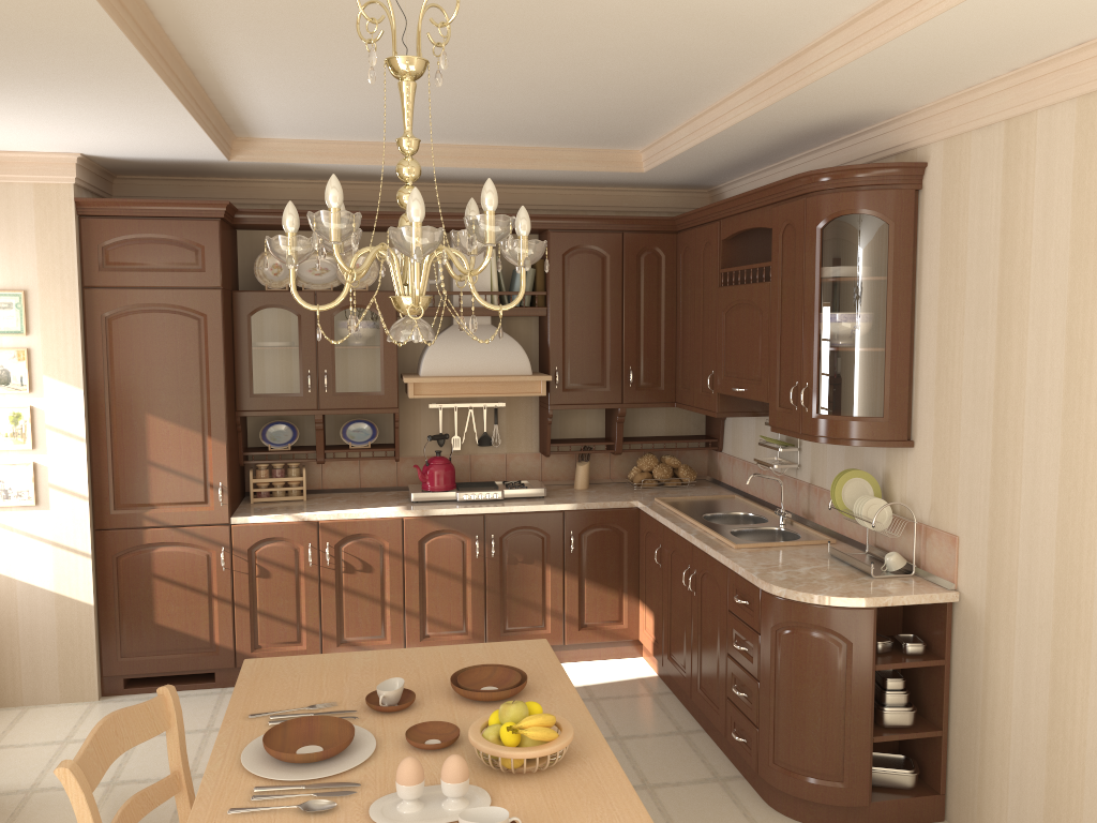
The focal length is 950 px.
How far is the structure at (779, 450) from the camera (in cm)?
449.7
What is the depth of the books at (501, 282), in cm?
514.0
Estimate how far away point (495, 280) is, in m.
5.103
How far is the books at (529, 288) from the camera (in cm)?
515.4
